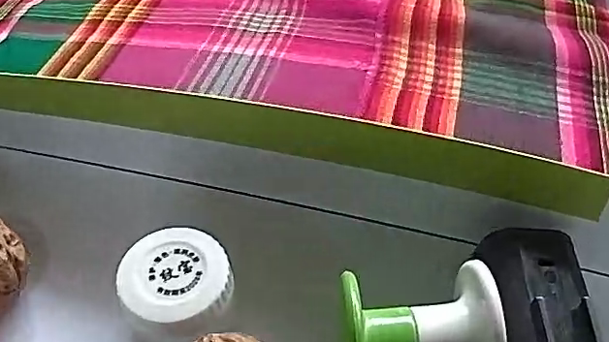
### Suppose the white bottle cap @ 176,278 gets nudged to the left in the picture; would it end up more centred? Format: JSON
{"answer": "no"}

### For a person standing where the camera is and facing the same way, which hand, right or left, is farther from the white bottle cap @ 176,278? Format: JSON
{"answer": "right"}

